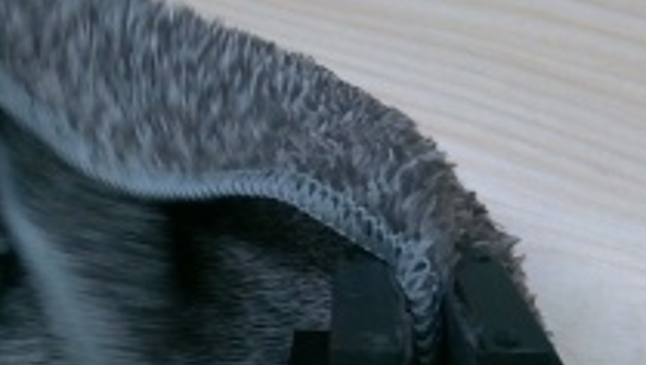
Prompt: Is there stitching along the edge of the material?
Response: Yes, there is.

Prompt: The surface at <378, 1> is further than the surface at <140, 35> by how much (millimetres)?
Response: Estimated 130 millimeters.

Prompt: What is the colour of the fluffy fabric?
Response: The fluffy fabric is grey.

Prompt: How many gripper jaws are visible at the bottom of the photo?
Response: Two gripper jaws are visible.

